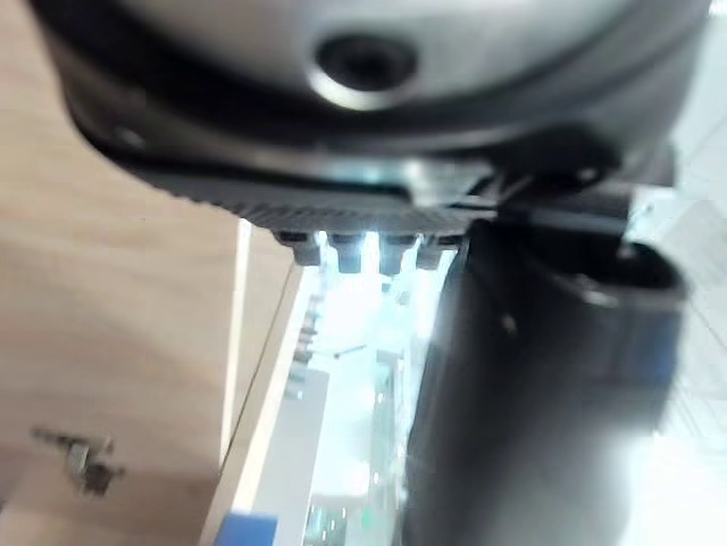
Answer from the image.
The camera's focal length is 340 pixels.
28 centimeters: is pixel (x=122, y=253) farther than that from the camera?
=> Nope.
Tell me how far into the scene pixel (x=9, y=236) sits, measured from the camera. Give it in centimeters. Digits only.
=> 13.5
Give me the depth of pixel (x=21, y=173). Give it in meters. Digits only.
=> 0.121
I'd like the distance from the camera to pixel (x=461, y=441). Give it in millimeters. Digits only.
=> 60
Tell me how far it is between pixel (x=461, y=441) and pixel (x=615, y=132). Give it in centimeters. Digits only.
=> 5.3
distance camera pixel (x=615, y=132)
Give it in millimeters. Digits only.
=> 45
